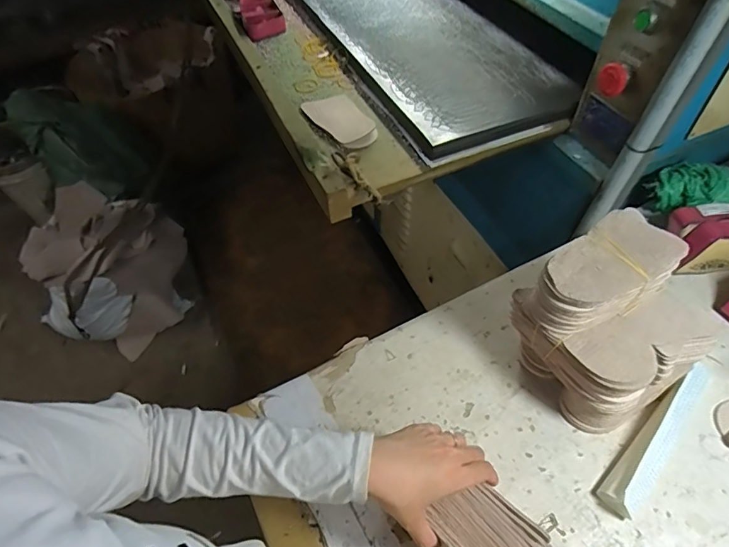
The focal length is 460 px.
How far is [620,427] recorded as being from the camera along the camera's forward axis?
1.766ft

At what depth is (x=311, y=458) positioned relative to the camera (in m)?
0.383

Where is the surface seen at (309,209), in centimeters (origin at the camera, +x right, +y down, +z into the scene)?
(-21.5, -24.7, 179.4)

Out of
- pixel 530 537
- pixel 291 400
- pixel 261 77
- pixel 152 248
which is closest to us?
pixel 530 537

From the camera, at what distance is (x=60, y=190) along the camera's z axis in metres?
1.706

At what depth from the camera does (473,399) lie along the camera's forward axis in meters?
0.568

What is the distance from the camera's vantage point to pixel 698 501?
0.488 m

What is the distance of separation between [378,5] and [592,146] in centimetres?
52.5

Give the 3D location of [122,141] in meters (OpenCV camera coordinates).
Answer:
(-0.813, -0.442, 1.542)

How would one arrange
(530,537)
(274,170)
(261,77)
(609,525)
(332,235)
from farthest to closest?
(274,170) > (332,235) > (261,77) > (609,525) > (530,537)

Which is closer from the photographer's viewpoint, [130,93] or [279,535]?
[279,535]

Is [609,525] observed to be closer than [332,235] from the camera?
Yes

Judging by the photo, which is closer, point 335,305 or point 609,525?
point 609,525

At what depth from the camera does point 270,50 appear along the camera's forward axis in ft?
2.957

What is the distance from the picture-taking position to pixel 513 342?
0.608 m

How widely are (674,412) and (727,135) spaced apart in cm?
49.0

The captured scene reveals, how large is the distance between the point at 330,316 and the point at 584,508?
1.175 meters

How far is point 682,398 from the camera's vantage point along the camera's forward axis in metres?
0.515

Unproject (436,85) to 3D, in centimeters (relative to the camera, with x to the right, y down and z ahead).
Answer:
(11.6, -30.2, 74.4)

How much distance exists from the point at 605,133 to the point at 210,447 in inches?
25.61

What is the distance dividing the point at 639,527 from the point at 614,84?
0.519m

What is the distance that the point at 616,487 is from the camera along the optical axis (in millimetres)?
476

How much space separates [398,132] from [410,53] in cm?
19.4
